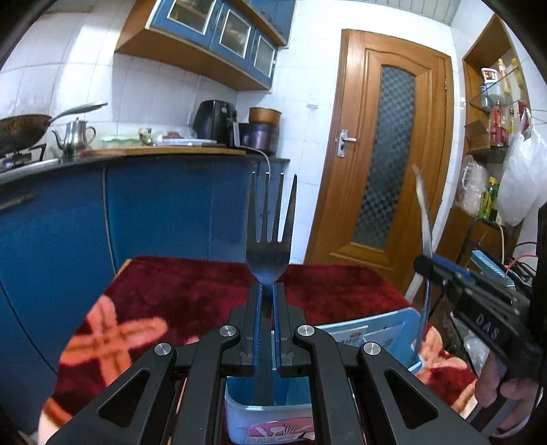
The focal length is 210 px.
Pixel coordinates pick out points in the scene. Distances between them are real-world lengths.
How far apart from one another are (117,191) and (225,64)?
0.94m

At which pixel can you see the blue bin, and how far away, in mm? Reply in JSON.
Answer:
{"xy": [407, 329], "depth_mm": 175}

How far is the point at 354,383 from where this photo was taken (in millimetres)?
63

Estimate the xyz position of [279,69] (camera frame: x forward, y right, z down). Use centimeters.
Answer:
(125.2, 7.6, -125.8)

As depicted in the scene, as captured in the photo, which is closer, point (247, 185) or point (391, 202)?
point (247, 185)

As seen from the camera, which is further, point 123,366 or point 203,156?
point 203,156

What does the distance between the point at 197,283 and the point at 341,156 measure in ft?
3.94

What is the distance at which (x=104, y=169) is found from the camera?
404mm

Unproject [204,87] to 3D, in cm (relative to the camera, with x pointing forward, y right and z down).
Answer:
(112.0, -43.6, -98.8)

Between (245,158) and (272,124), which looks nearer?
(245,158)

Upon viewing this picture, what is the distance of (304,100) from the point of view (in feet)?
4.17

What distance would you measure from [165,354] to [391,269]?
1.58 meters

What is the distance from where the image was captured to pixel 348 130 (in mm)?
1148

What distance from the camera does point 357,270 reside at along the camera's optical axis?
465 millimetres

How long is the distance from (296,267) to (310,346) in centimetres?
37.1

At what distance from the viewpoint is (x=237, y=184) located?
1.01 meters

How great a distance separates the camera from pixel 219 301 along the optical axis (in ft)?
1.00

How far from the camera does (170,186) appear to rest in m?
0.64
